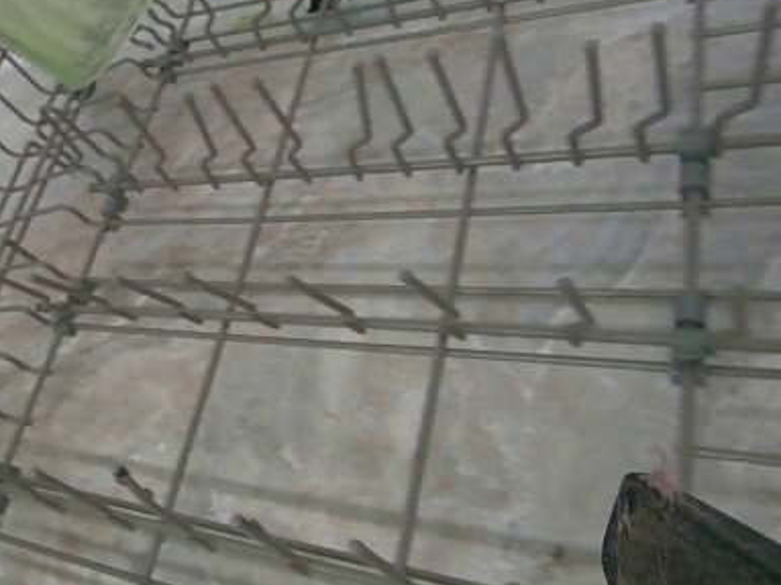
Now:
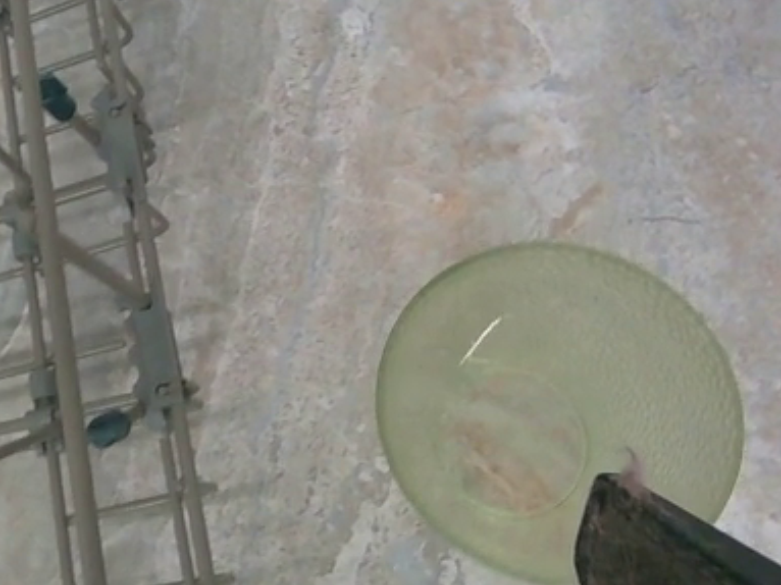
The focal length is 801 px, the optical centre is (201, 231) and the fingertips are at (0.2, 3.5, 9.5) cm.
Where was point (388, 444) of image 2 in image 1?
out of view
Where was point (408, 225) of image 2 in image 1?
out of view
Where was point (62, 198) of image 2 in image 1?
[747, 144]
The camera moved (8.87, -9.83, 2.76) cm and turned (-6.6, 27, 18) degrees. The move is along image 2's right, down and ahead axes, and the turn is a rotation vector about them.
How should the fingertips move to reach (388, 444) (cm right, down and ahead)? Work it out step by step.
Same point in image 1: out of view, so can't triangulate
Depth by eye ≈ 19.7 cm
Right of the camera = (x - centre x) × depth / focal length = (388 - 201) × 19.7 / 801 = 4.6 cm
Down from the camera = (y - centre y) × depth / focal length = (444 - 231) × 19.7 / 801 = 5.2 cm
From the fingertips = (right, down, depth) - fingertips = (4.6, 5.2, 19.7) - (0.2, 3.5, 9.5) = (4.4, 1.7, 10.2) cm
Between the fingers? no
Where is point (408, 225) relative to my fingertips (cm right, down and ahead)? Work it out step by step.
Same point in image 1: out of view, so can't triangulate
Depth by eye ≈ 32.2 cm
Right of the camera = (x - centre x) × depth / focal length = (408 - 201) × 32.2 / 801 = 8.3 cm
Down from the camera = (y - centre y) × depth / focal length = (225 - 231) × 32.2 / 801 = -0.2 cm
From the fingertips = (right, down, depth) - fingertips = (8.3, -0.2, 32.2) - (0.2, 3.5, 9.5) = (8.1, -3.7, 22.7) cm
Between the fingers? no
